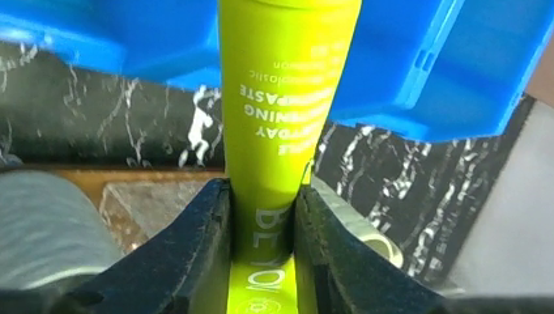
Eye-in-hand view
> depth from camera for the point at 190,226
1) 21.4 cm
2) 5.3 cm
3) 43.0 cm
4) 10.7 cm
4
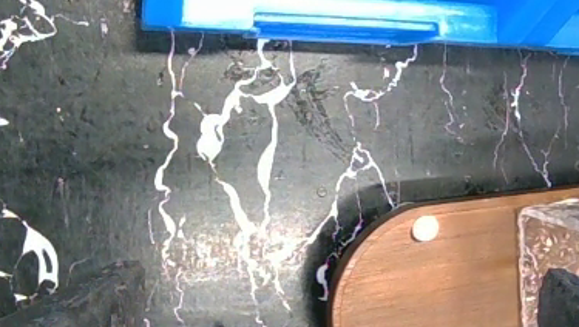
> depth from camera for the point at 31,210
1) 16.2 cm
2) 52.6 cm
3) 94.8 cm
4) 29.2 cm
4
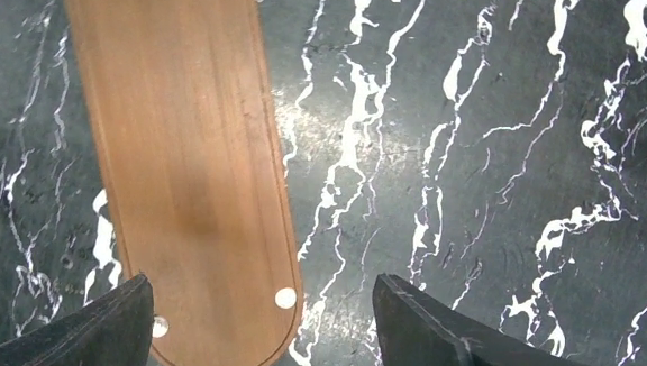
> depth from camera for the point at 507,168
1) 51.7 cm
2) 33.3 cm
2
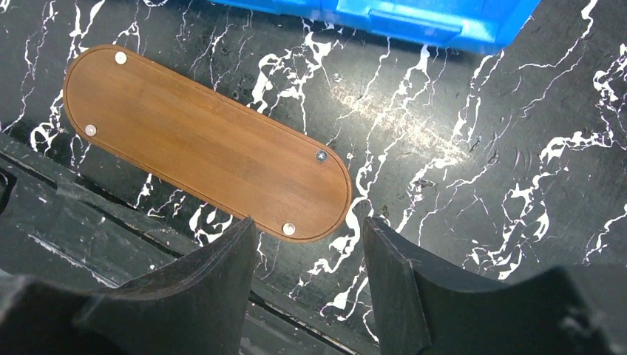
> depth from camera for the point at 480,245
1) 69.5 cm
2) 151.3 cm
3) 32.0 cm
3
